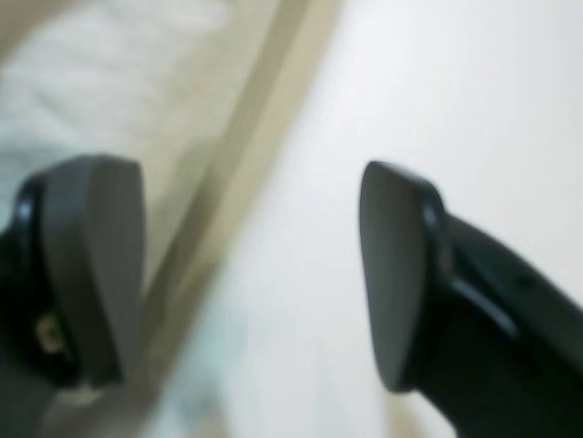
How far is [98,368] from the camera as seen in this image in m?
0.087

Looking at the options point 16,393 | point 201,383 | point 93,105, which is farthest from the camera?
point 201,383

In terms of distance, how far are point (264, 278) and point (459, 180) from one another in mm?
66

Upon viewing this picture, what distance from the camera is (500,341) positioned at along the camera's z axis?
0.073 m

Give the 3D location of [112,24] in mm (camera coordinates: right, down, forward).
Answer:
(-42, -46, 126)

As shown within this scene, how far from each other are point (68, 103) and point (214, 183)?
5.9 centimetres

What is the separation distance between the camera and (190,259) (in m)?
0.169

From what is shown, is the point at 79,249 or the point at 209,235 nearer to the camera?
the point at 79,249

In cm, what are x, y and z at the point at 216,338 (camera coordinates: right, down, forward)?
(-2.3, 3.6, 16.4)

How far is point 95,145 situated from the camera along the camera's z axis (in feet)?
0.406

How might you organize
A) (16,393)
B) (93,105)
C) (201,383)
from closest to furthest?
(16,393), (93,105), (201,383)

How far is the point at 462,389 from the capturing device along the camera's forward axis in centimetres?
8.2

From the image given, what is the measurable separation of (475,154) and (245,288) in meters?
0.080

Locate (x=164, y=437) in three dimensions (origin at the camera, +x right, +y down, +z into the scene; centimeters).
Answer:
(-3.9, 6.6, 15.9)

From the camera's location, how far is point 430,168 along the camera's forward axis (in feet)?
0.554

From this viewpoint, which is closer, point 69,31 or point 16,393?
point 16,393

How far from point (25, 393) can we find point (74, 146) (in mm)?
62

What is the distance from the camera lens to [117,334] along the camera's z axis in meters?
0.087

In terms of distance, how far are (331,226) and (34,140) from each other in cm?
8.7

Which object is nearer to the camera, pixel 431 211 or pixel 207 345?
pixel 431 211

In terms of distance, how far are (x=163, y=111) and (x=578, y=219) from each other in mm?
120

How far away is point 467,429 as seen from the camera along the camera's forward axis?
0.082 metres

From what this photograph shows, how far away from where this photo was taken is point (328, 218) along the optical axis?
0.554 feet
